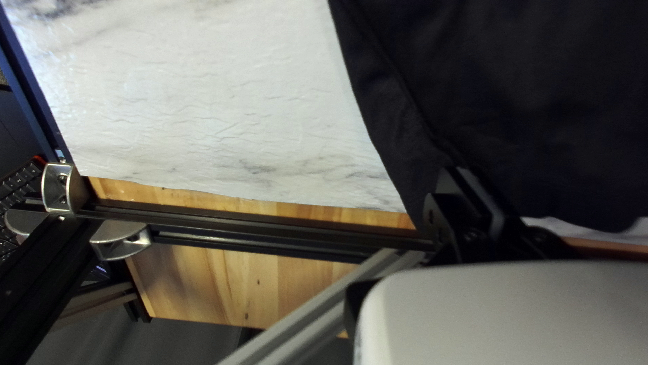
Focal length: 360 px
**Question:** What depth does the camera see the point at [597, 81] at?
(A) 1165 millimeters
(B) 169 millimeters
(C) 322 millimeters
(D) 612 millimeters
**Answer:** (B) 169 millimeters

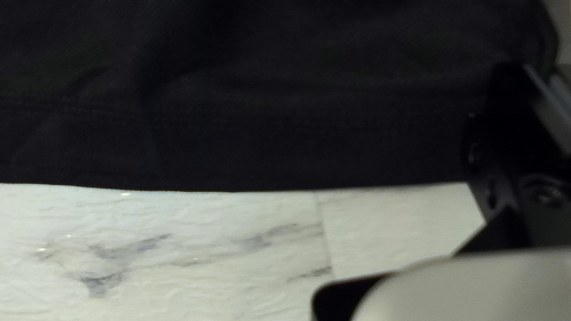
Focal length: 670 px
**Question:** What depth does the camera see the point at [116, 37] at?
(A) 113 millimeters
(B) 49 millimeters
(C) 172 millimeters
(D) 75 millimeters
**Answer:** (C) 172 millimeters

